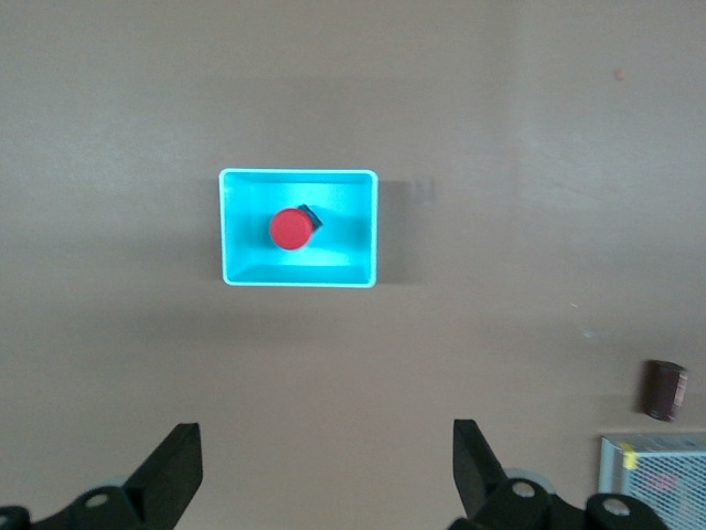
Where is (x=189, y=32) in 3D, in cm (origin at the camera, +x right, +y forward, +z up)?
(-17.1, 43.4, 24.3)

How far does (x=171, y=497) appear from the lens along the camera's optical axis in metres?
0.125

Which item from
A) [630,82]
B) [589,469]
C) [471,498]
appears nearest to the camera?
[471,498]

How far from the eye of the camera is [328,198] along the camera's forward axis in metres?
0.458

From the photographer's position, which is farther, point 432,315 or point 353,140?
point 432,315

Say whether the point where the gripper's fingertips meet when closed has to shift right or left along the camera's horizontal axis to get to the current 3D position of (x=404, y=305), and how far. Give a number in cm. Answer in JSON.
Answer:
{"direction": "right", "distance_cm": 6.3}

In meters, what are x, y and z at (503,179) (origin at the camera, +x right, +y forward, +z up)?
(0.156, 0.451, 0.096)

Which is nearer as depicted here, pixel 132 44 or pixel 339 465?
pixel 132 44

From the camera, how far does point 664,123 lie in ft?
1.438

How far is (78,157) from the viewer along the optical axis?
45.7 centimetres

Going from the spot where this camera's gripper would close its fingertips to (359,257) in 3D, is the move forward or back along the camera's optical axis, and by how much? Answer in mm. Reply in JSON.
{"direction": "forward", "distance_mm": 303}

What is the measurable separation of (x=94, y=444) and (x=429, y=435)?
403 mm

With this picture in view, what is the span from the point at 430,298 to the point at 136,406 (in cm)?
36.8

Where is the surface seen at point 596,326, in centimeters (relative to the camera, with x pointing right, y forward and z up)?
(26.8, 47.5, -6.3)

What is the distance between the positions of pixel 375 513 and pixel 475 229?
1.189 ft

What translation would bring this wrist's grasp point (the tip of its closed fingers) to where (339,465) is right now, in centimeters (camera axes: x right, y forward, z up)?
(-1.0, 34.5, -17.1)

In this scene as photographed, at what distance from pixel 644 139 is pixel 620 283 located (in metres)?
0.153

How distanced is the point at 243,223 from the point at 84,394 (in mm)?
290

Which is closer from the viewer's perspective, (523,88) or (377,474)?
(523,88)

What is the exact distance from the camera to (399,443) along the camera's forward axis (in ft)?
1.649

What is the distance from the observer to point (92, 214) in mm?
467

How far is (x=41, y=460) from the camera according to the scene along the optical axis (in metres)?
0.516

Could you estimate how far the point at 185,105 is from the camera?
44.6 cm

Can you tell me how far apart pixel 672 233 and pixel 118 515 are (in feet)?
1.780

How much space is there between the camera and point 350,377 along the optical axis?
0.491 m

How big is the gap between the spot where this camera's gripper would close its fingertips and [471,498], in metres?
0.059

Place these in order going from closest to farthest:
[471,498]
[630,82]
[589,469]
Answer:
1. [471,498]
2. [630,82]
3. [589,469]
